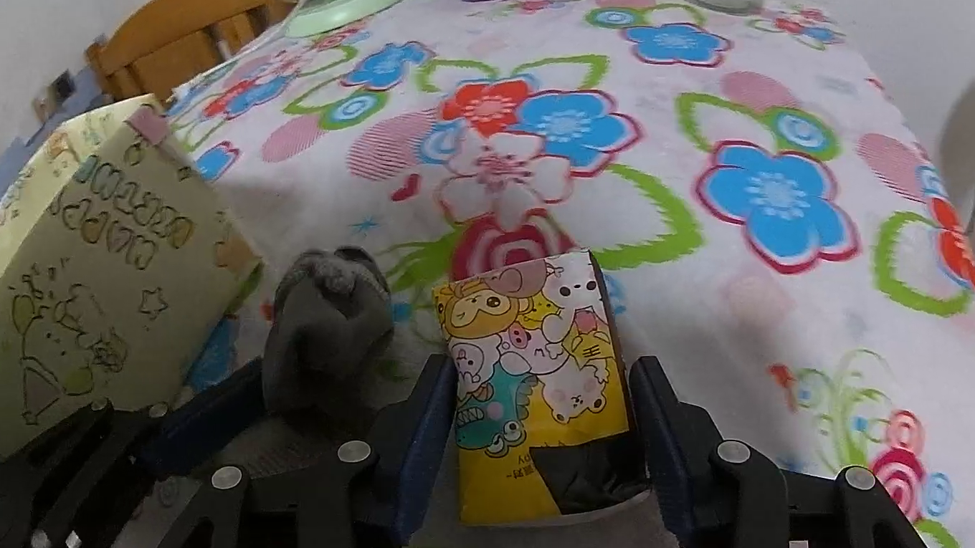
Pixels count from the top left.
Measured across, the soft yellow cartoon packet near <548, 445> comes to 1.7 in.
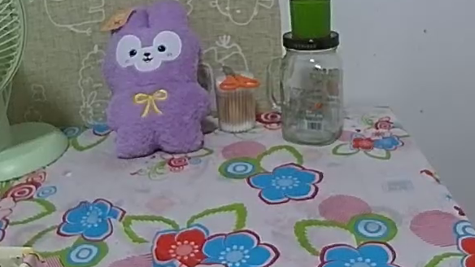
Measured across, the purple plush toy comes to 4.9 in.
